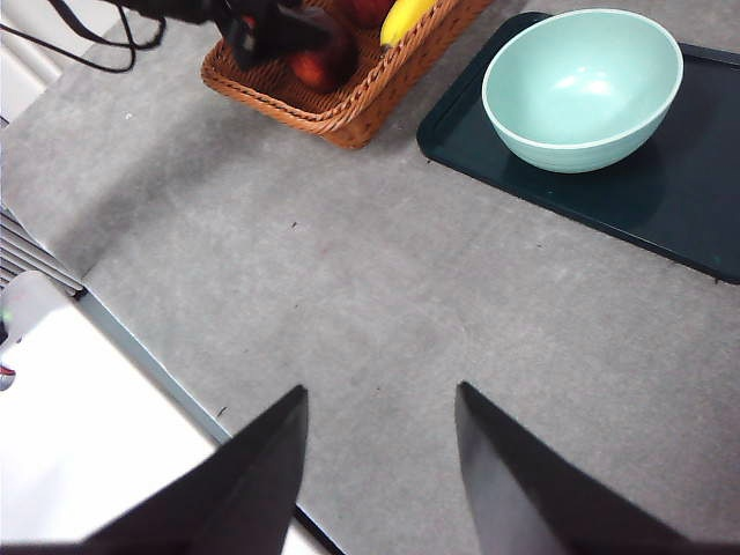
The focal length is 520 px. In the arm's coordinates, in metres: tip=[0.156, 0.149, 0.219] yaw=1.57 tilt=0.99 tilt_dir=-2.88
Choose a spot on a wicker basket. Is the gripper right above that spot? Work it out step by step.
Wicker basket: pixel (348, 115)
Spot straight below the gripper: (513, 521)
Offset right in the picture ≈ -0.074 m
Offset up in the picture ≈ 0.270 m
Picture right, in the arm's axes = (cos(yaw), sin(yaw)) = (cos(1.57), sin(1.57)) = (0.001, 1.000)
Picture up, in the arm's axes = (-sin(yaw), cos(yaw)) = (-1.000, 0.001)
Move = offset right × picture right + offset up × picture up = -0.074 × (0.001, 1.000) + 0.270 × (-1.000, 0.001) = (-0.270, -0.074) m
Goal = tip + move = (0.156, 0.149) + (-0.270, -0.074) = (-0.114, 0.075) m
Distance to move = √((-0.270)² + (-0.074)²) = 0.280 m
Lined up (within 0.02 m)? 0.280 ≥ 0.02, so no
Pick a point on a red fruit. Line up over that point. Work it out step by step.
Red fruit: pixel (325, 68)
Spot straight below the gripper: (513, 521)
Offset right in the picture ≈ -0.106 m
Offset up in the picture ≈ 0.360 m
Picture right, in the arm's axes = (cos(yaw), sin(yaw)) = (cos(1.57), sin(1.57)) = (0.001, 1.000)
Picture up, in the arm's axes = (-sin(yaw), cos(yaw)) = (-1.000, 0.001)
Move = offset right × picture right + offset up × picture up = -0.106 × (0.001, 1.000) + 0.360 × (-1.000, 0.001) = (-0.360, -0.106) m
Goal = tip + move = (0.156, 0.149) + (-0.360, -0.106) = (-0.204, 0.043) m
Distance to move = √((-0.360)² + (-0.106)²) = 0.375 m
Lined up before the move (within 0.02 m)? 0.375 ≥ 0.02, so no
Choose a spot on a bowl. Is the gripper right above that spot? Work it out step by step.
Bowl: pixel (579, 89)
Spot straight below the gripper: (513, 521)
Offset right in the picture ≈ 0.090 m
Offset up in the picture ≈ 0.285 m
Picture right, in the arm's axes = (cos(yaw), sin(yaw)) = (cos(1.57), sin(1.57)) = (0.001, 1.000)
Picture up, in the arm's axes = (-sin(yaw), cos(yaw)) = (-1.000, 0.001)
Move = offset right × picture right + offset up × picture up = 0.090 × (0.001, 1.000) + 0.285 × (-1.000, 0.001) = (-0.285, 0.090) m
Goal = tip + move = (0.156, 0.149) + (-0.285, 0.090) = (-0.129, 0.239) m
Distance to move = √((-0.285)² + 0.090²) = 0.299 m
Lined up (within 0.02 m)? 0.299 ≥ 0.02, so no
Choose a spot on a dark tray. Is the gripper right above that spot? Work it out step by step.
Dark tray: pixel (668, 199)
Spot straight below the gripper: (513, 521)
Offset right in the picture ≈ 0.124 m
Offset up in the picture ≈ 0.181 m
Picture right, in the arm's axes = (cos(yaw), sin(yaw)) = (cos(1.57), sin(1.57)) = (0.001, 1.000)
Picture up, in the arm's axes = (-sin(yaw), cos(yaw)) = (-1.000, 0.001)
Move = offset right × picture right + offset up × picture up = 0.124 × (0.001, 1.000) + 0.181 × (-1.000, 0.001) = (-0.181, 0.124) m
Goal = tip + move = (0.156, 0.149) + (-0.181, 0.124) = (-0.025, 0.273) m
Distance to move = √((-0.181)² + 0.124²) = 0.219 m
Lined up (within 0.02 m)? 0.219 ≥ 0.02, so no
